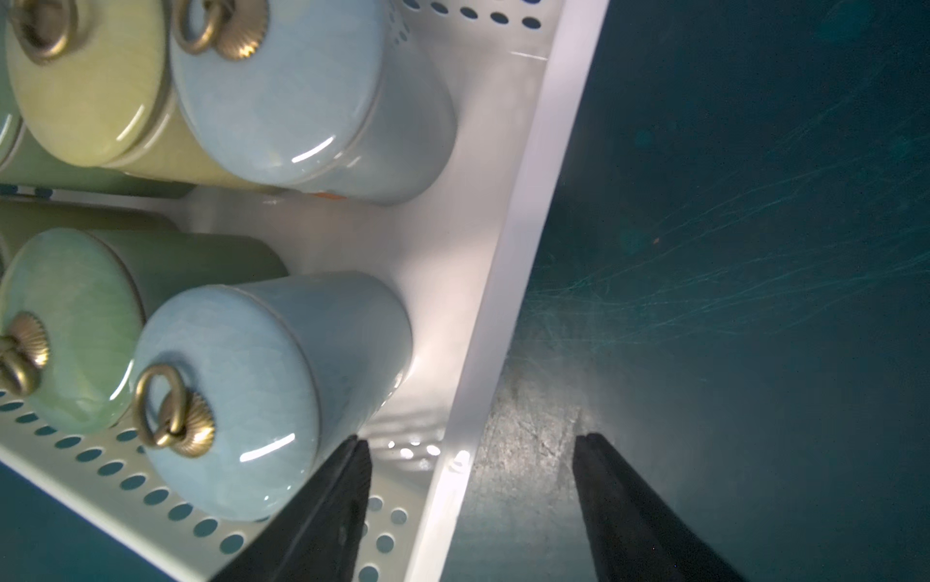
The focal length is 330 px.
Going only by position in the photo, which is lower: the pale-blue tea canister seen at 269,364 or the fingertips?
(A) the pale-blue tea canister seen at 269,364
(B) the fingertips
(B) the fingertips

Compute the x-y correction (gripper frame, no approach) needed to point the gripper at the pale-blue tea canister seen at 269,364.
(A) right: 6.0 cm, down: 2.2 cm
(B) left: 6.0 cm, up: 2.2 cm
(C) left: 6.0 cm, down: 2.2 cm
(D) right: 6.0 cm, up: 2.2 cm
(B) left: 6.0 cm, up: 2.2 cm

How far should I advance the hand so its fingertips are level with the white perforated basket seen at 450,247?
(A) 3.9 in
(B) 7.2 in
(A) 3.9 in

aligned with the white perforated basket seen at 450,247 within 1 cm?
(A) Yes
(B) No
(B) No

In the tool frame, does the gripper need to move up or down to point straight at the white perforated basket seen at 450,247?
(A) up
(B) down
(A) up

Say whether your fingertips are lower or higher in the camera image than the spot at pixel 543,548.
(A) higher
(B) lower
(A) higher

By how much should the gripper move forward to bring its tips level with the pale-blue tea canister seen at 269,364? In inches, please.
0.6 in.

